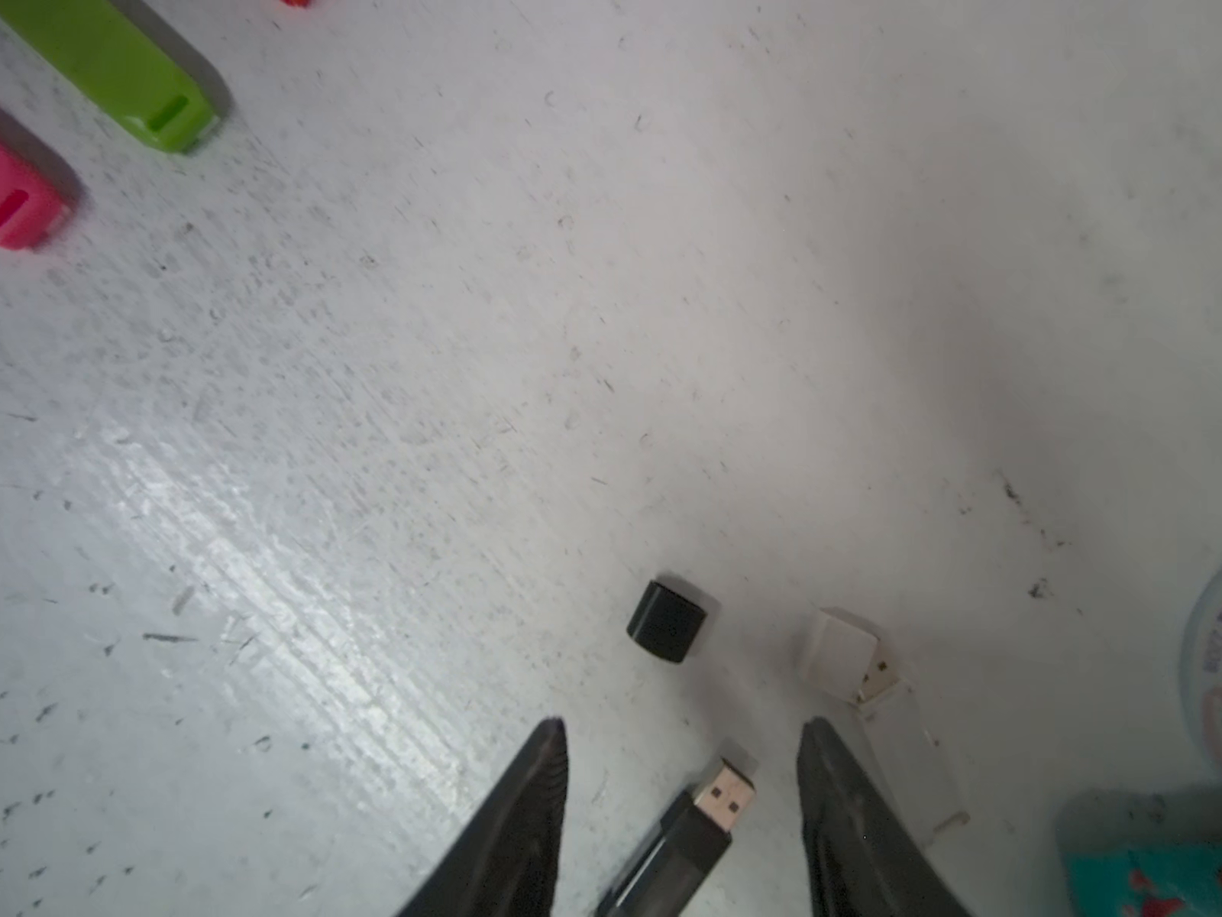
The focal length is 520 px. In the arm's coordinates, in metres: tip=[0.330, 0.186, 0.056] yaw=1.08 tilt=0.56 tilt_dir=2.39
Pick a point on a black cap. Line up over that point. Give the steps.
Black cap: at (665, 622)
Where the gripper would land: (660, 671)
Error right in the image ~ 0.001 m
Error up in the image ~ 0.013 m
Image right, in the arm's axes = (cos(yaw), sin(yaw)) = (cos(1.08), sin(1.08)) = (0.471, 0.882)
Image up, in the arm's axes = (-sin(yaw), cos(yaw)) = (-0.882, 0.471)
Move = error right * image right + error up * image up = 0.001 * (0.471, 0.882) + 0.013 * (-0.882, 0.471) = (-0.011, 0.007) m
Goal = tip + move = (0.330, 0.186) + (-0.011, 0.007) = (0.319, 0.193) m
Length of the move = sqrt((-0.011)**2 + 0.007**2) = 0.013 m
Lined up before moving (within 0.02 m)? 0.013 < 0.02, so yes
